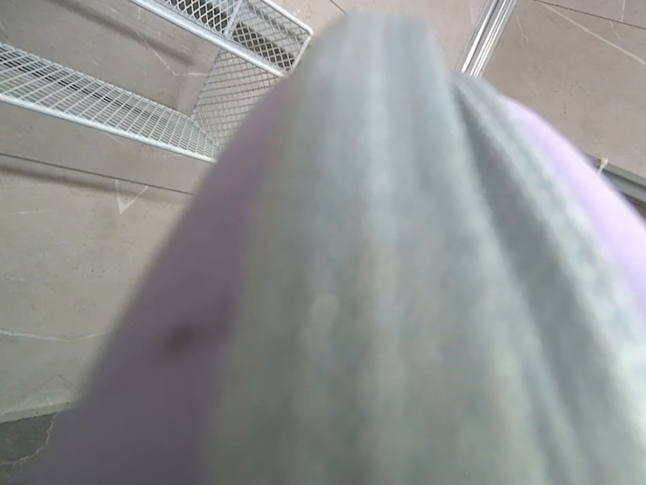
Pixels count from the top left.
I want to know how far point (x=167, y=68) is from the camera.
46.9cm.
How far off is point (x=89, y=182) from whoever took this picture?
47.1cm.
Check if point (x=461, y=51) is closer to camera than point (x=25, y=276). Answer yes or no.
No.
